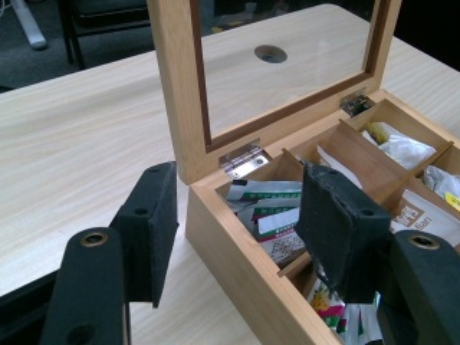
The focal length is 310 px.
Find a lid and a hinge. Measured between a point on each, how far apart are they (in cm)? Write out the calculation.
Lid: pixel (259, 78), depth ≈ 22.4 cm
Hinge: pixel (240, 161), depth ≈ 22.8 cm
Gap in the image plane ≈ 6.1 cm
Depth gap = 22.8 − 22.4 = 0.4 cm
Total distance = √(gap in the image plane² + depth gap²) = √(6.1² + 0.4²) = 6.1 cm
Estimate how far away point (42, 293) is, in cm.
6.6
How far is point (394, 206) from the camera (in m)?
0.24
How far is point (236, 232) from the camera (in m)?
0.19
